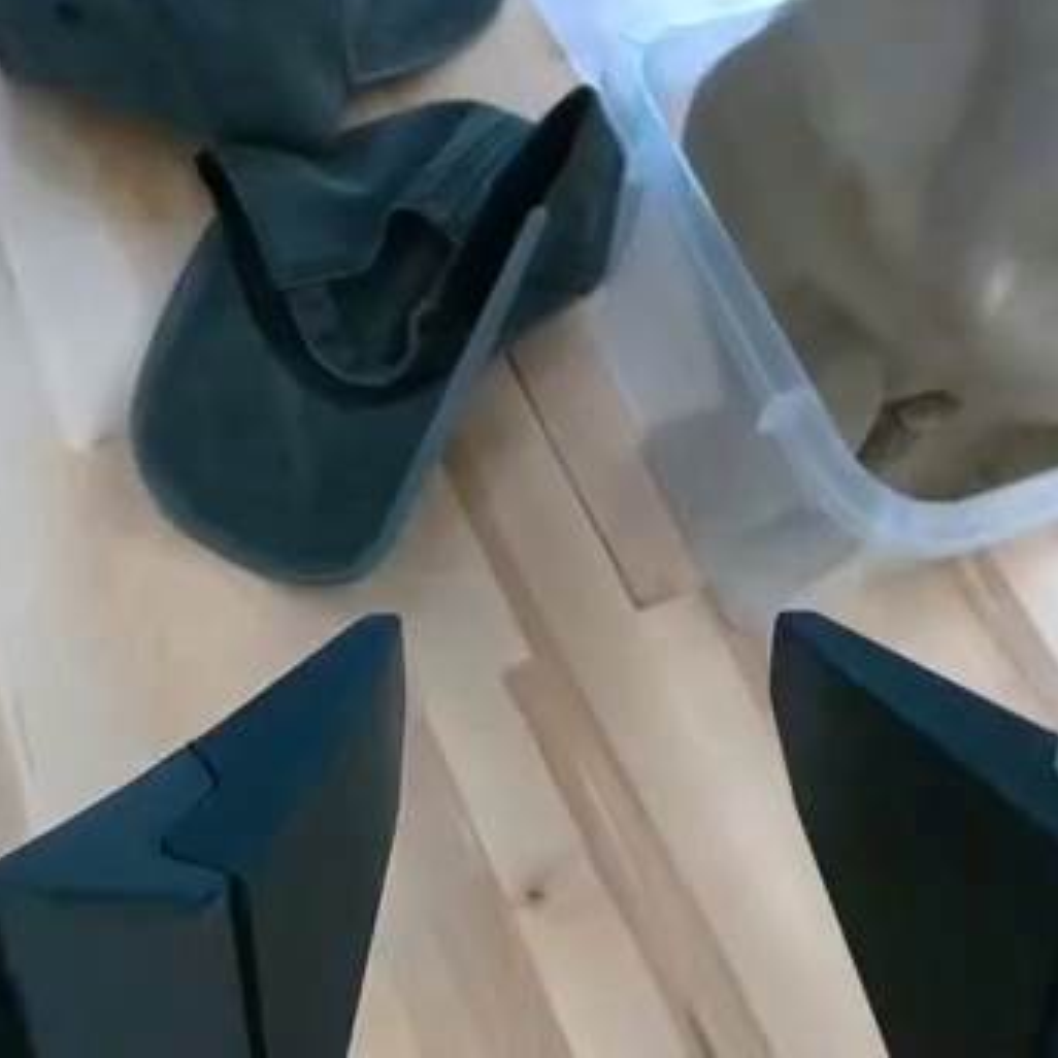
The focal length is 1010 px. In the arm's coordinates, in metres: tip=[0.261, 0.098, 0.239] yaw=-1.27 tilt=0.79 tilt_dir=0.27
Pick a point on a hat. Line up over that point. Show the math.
Hat: at (221, 38)
Where the gripper would land: (520, 868)
Error right in the image ≈ -0.122 m
Error up in the image ≈ 0.299 m
Image right, in the arm's axes = (cos(yaw), sin(yaw)) = (cos(-1.27), sin(-1.27)) = (0.296, -0.955)
Image up, in the arm's axes = (-sin(yaw), cos(yaw)) = (0.955, 0.296)
Move = error right * image right + error up * image up = -0.122 * (0.296, -0.955) + 0.299 * (0.955, 0.296) = (0.249, 0.205) m
Target = tip + move = (0.261, 0.098) + (0.249, 0.205) = (0.510, 0.303) m
Distance to move = sqrt(0.249^2 + 0.205^2) = 0.323 m
Already lined up (within 0.02 m)? 0.323 >= 0.02, so no
